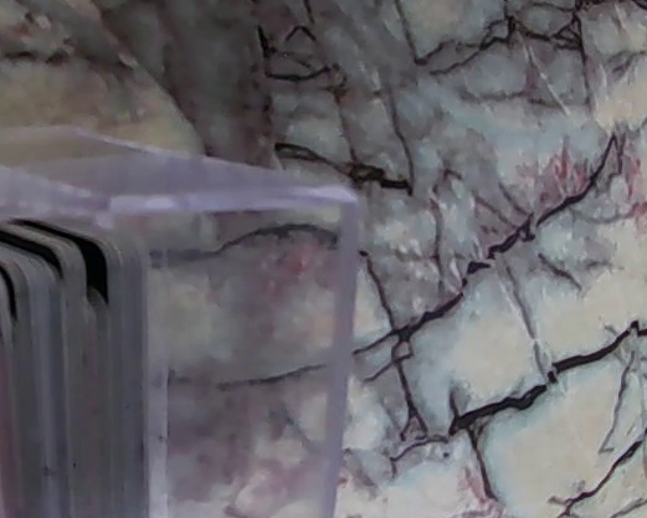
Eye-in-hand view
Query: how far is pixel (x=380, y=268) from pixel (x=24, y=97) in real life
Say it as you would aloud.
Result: Nine centimetres
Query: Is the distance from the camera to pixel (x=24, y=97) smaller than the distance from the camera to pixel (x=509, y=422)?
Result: Yes
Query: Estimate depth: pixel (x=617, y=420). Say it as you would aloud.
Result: Twenty-seven centimetres
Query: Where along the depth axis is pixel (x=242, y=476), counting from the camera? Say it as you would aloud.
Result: Twenty centimetres
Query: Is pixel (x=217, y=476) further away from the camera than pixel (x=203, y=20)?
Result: Yes
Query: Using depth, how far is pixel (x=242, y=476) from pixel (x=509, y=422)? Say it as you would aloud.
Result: Nine centimetres
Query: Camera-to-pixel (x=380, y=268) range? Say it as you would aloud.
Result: Twenty centimetres
